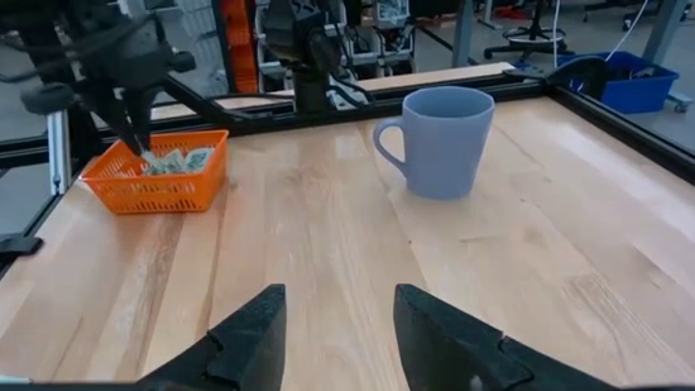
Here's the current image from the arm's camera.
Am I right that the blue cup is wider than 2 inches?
Yes.
